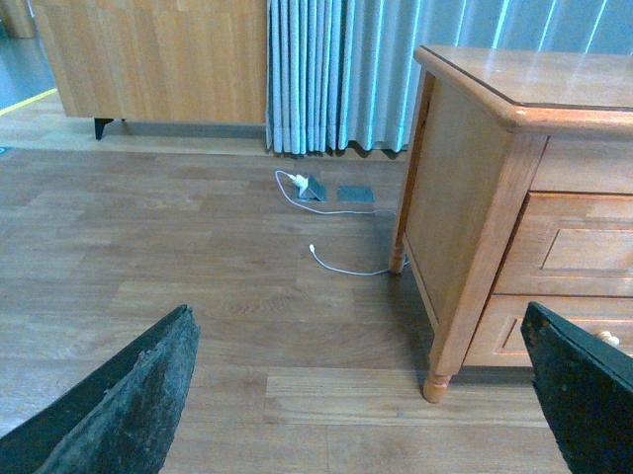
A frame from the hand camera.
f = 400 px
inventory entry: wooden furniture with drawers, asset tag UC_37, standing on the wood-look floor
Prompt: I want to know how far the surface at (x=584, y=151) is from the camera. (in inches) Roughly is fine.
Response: From the lens, the surface at (x=584, y=151) is about 16 inches away.

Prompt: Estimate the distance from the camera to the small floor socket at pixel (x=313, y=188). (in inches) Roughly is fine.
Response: From the viewpoint of this photo, the small floor socket at pixel (x=313, y=188) is 52 inches away.

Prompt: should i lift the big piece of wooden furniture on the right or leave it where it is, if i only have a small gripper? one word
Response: leave

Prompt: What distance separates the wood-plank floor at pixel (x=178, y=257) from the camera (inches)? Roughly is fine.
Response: The wood-plank floor at pixel (x=178, y=257) sits 40 inches from the camera.

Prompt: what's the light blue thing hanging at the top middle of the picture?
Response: a pleated curtain

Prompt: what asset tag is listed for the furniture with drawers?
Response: the asset tag listed is UC_37.

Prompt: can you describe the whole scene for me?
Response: it's an indoor room with a grey-brown wood-look floor, and a wooden piece of furniture with drawers stands on the right. a light blue curtain and a wooden panel are at the back, and white cables lie on the floor. two dark gripper fingers stick in from the bottom corners.

